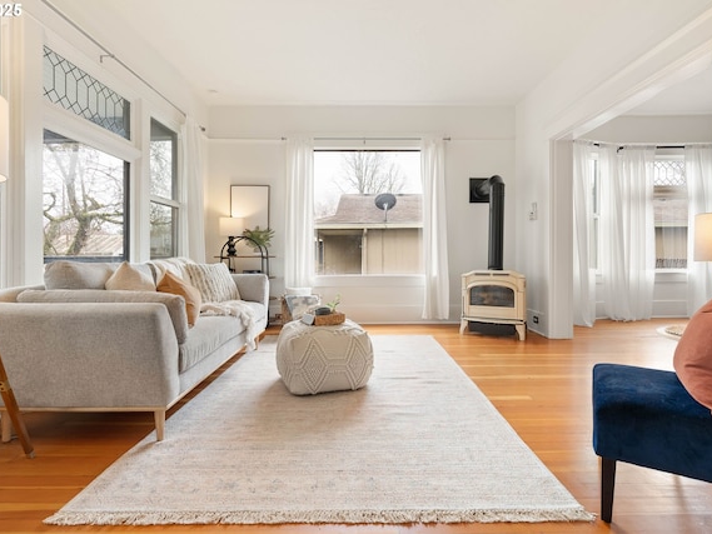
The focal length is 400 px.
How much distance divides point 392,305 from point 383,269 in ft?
1.66

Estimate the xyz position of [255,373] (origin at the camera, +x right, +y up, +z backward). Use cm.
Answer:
(-78, -83, -313)

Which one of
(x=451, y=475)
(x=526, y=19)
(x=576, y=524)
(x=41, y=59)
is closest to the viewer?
(x=576, y=524)

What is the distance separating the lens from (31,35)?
2480 mm

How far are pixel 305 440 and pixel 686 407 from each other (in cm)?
155

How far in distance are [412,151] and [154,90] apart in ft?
10.2

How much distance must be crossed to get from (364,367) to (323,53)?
306cm

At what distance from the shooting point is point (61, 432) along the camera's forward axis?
2.15 metres

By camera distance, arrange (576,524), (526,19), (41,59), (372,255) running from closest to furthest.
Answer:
(576,524) → (41,59) → (526,19) → (372,255)

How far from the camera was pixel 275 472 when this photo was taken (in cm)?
171

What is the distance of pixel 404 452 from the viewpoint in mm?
1868

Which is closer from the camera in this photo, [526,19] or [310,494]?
[310,494]

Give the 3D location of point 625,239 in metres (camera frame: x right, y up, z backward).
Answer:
(3.70, 0.38, -5.42)

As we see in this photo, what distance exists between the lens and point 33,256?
2539 mm

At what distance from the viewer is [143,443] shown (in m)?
1.99

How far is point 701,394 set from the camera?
4.05 ft

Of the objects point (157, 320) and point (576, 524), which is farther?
point (157, 320)

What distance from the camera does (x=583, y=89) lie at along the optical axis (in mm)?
3656

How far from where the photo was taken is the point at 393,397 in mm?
2594

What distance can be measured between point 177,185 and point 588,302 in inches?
209

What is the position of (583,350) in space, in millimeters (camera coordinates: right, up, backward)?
(2227, -819, -3860)

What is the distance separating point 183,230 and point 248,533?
388 centimetres

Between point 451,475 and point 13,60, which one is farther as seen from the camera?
point 13,60
